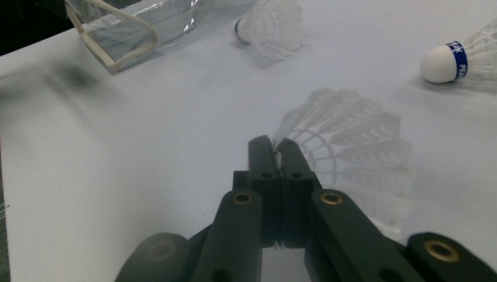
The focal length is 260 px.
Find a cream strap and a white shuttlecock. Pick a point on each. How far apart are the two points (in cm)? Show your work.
Cream strap: pixel (114, 66), depth ≈ 30.0 cm
White shuttlecock: pixel (270, 26), depth ≈ 27.0 cm
Gap across the image ≈ 18.5 cm
Depth gap = 30.0 - 27.0 = 3.0 cm
Total distance = √(gap across the image² + depth gap²) = √(18.5² + 3.0²) = 18.7 cm
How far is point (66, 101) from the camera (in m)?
0.281
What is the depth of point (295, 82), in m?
0.221
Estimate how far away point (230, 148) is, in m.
0.182
